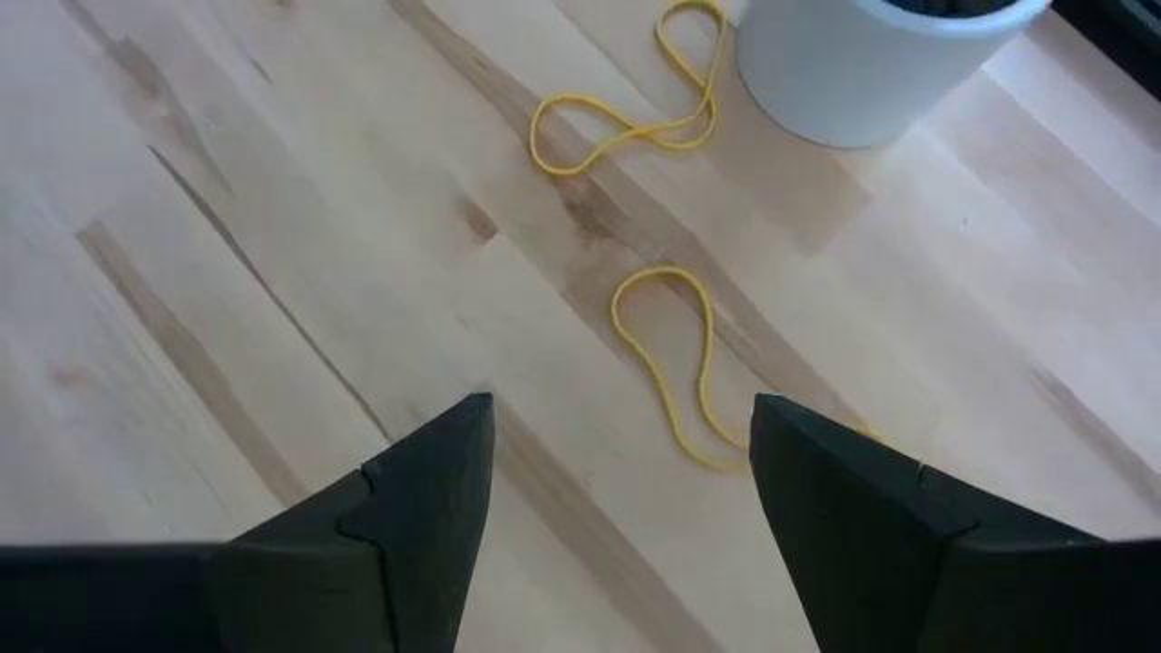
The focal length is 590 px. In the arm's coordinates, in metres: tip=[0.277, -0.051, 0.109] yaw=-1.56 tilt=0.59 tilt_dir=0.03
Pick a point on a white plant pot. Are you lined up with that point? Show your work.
White plant pot: at (886, 58)
Spot straight below the gripper: (608, 444)
Gap right in the image ≈ 0.091 m
Gap up in the image ≈ 0.126 m
Image right, in the arm's axes = (cos(yaw), sin(yaw)) = (cos(-1.56), sin(-1.56)) = (0.011, -1.000)
Image up, in the arm's axes = (-sin(yaw), cos(yaw)) = (1.000, 0.011)
Move = gap right × image right + gap up × image up = 0.091 × (0.011, -1.000) + 0.126 × (1.000, 0.011) = (0.127, -0.090) m
New position = tip + move = (0.277, -0.051) + (0.127, -0.090) = (0.404, -0.141) m
Distance to move = √(0.127² + (-0.090)²) = 0.156 m
Lined up (within 0.02 m)? 0.156 ≥ 0.02, so no
